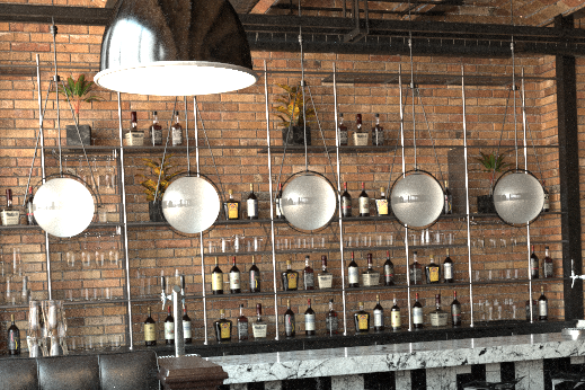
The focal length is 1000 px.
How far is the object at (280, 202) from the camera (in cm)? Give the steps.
Edges: (280, 186), (283, 219)
Actual size: about 26.8 cm
Size in pixels = sqrt((283 - 280)^2 + (219 - 186)^2) = 33 px
Distance = focal length * actual size / size in pixels = 1000 * 26.8 / 33 = 812.1 cm
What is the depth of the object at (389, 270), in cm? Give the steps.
Edges: (388, 251), (388, 286)
Actual size: about 29.2 cm
Size in pixels = 286 - 251 = 35 px
Distance = focal length * actual size / size in pixels = 1000 * 29.2 / 35 = 834.3 cm
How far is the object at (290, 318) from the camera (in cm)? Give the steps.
Edges: (289, 299), (292, 337)
Actual size: about 30.2 cm
Size in pixels = sqrt((292 - 289)^2 + (337 - 299)^2) = 38 px
Distance = focal length * actual size / size in pixels = 1000 * 30.2 / 38 = 794.7 cm
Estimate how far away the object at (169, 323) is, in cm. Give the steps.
Edges: (169, 305), (168, 344)
Actual size: about 30.3 cm
Size in pixels = sqrt((169 - 168)^2 + (344 - 305)^2) = 39 px
Distance = focal length * actual size / size in pixels = 1000 * 30.3 / 39 = 776.9 cm
